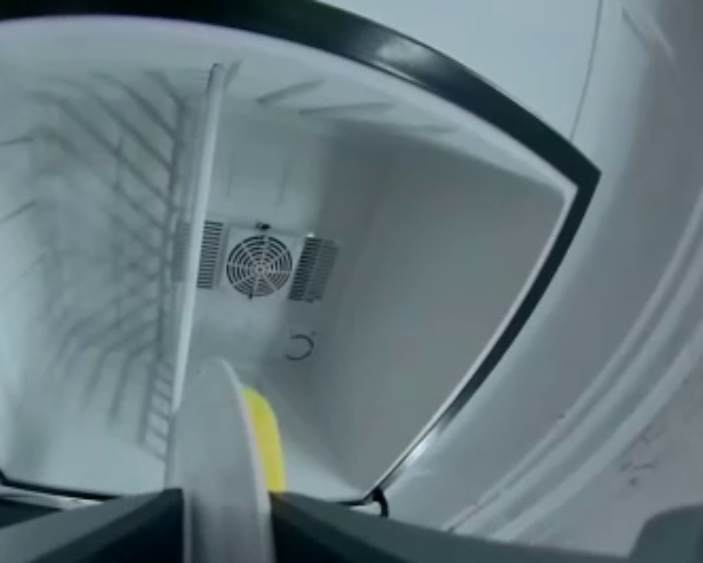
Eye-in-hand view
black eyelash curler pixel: Not in this picture.
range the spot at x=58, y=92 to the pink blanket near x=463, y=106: Can't see any pink blanket.
